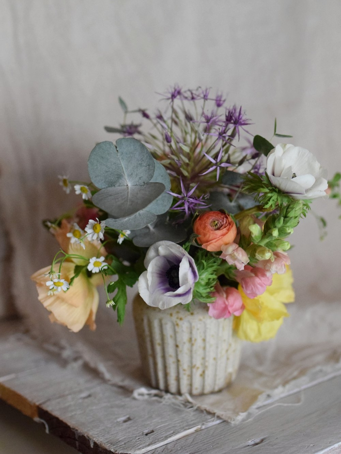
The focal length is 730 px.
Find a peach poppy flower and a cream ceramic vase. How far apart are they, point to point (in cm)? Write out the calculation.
Peach poppy flower: pixel (80, 288), depth: about 66.4 cm
Cream ceramic vase: pixel (185, 348), depth: about 67.2 cm
Difference in the image plane: about 11.1 cm
Depth difference = 67.2 - 66.4 = 0.8 cm
Total distance = sqrt(difference in the image plane^2 + depth difference^2) = sqrt(11.1^2 + 0.8^2) = 11.1 cm
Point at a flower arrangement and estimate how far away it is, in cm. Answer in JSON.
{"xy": [185, 217], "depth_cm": 64.4}
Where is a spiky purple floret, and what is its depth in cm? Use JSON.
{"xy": [188, 200], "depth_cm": 63.3}
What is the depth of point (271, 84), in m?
0.848
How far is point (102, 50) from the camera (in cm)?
83.7
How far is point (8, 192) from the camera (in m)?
0.872
